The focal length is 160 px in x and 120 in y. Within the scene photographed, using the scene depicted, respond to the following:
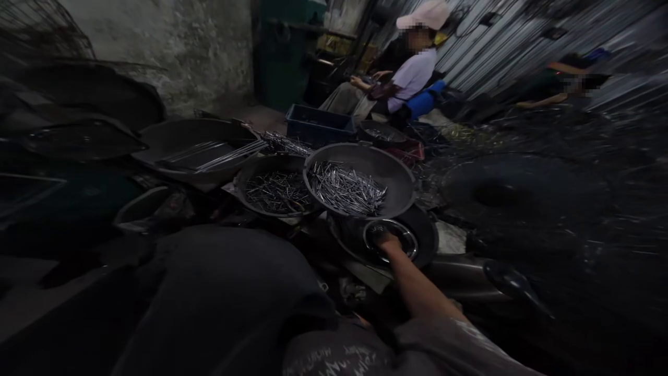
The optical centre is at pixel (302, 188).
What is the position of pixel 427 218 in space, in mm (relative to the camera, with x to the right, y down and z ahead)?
(475, 153, 617)

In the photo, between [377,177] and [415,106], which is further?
[415,106]

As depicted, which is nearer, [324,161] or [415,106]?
[324,161]

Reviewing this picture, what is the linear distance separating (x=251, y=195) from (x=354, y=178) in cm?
42.3

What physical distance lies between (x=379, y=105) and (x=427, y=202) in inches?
43.35

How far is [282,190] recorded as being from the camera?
690 mm

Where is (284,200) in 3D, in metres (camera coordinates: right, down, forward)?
(-0.070, 0.066, 0.637)

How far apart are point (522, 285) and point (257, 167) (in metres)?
0.90

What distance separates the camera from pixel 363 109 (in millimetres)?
1379

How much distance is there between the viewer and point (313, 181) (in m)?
0.60

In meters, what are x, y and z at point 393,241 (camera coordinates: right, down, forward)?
(0.284, 0.219, 0.505)

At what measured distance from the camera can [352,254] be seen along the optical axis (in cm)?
50.4

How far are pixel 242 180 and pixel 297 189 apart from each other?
22.8cm

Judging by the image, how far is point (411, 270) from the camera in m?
0.38

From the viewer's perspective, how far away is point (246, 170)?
2.143ft

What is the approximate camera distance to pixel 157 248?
28.6cm

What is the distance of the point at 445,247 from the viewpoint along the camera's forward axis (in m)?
0.67

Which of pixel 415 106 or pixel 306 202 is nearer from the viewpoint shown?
pixel 306 202

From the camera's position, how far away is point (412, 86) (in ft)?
3.84

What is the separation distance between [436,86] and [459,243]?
1.43m

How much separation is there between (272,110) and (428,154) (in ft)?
5.32
